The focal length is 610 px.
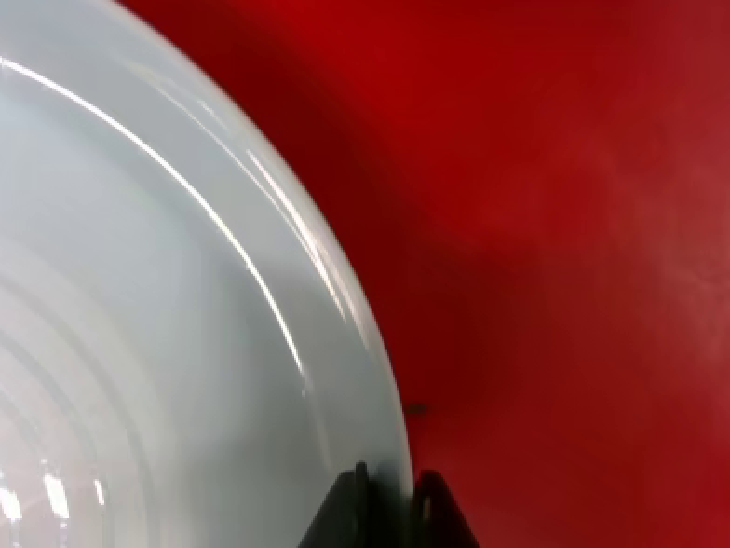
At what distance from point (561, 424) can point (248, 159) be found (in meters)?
0.073

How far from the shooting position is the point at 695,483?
113mm

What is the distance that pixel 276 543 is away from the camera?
0.349ft

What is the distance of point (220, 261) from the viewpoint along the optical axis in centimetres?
10.2

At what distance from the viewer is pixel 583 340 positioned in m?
0.109

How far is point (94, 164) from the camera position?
0.099 metres

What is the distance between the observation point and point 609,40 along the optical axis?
106mm

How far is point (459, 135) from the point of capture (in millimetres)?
104

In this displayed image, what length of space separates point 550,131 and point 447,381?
48mm

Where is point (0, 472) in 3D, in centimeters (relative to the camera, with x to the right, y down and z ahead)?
(-6.2, 3.4, 10.4)

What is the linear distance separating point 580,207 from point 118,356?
0.084 m

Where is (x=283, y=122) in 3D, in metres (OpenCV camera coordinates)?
(-0.013, -0.025, 0.101)

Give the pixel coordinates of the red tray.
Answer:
(693, 325)

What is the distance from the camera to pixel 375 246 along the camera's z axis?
10.4cm

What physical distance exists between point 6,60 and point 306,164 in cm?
4.8
